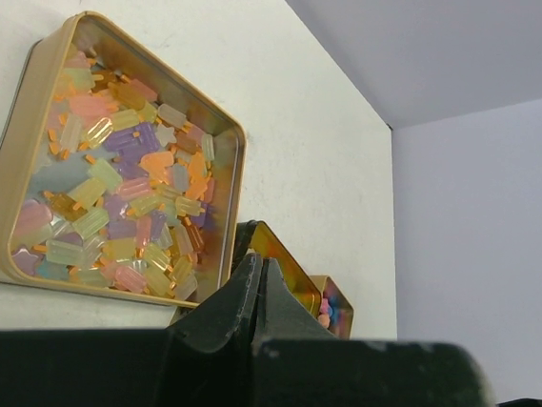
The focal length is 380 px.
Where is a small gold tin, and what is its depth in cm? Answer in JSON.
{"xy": [90, 29], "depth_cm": 26.0}
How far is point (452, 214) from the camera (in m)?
0.95
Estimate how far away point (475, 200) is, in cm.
92.3
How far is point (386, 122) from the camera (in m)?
1.01
